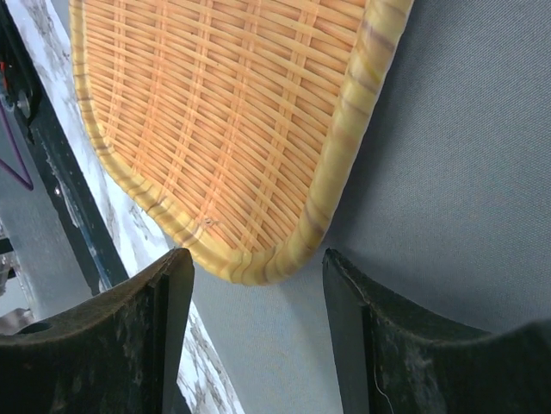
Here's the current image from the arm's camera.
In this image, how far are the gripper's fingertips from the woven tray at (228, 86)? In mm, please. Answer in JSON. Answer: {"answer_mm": 75}
